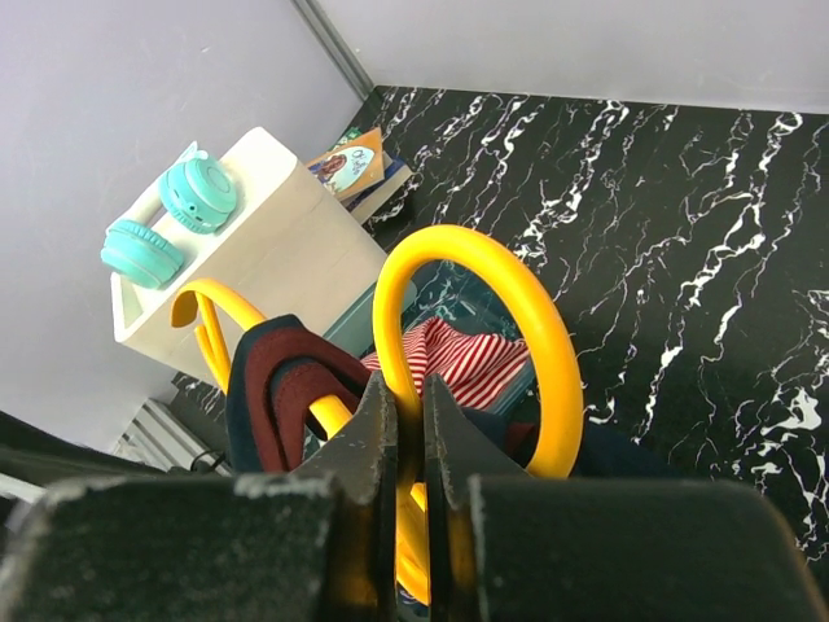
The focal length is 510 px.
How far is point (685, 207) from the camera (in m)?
0.608
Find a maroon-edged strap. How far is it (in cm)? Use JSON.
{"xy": [277, 415], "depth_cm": 17.3}
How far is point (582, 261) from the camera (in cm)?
63.8
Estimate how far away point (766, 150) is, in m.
0.594
